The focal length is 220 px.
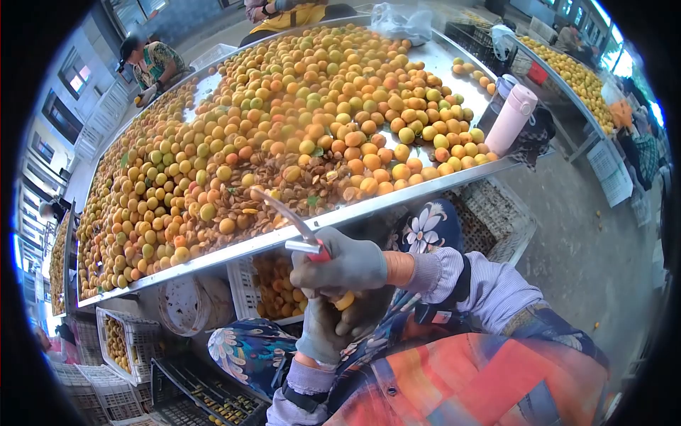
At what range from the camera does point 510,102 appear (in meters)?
0.312

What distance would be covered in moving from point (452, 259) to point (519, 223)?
1.985 ft

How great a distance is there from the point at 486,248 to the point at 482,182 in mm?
288

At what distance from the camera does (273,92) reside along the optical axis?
558mm

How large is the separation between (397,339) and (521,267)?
2.533 feet

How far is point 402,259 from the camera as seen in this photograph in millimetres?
254

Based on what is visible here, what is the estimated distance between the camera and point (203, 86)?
73.3 cm

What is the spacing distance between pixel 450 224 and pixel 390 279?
19.9cm

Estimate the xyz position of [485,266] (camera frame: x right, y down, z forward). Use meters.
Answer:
(0.197, 0.066, 0.258)

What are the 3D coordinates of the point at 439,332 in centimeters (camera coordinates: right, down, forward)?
(16.7, 20.2, 32.7)

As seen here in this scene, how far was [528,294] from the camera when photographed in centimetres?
19.5

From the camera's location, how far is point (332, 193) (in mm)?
451

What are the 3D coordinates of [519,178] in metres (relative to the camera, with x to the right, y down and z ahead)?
(0.936, -0.227, 0.890)

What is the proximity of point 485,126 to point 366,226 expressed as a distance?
56.5 centimetres

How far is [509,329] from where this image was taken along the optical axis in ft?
0.591

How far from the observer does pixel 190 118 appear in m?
0.655

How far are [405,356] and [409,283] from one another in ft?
0.355

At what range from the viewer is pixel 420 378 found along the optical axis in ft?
0.732
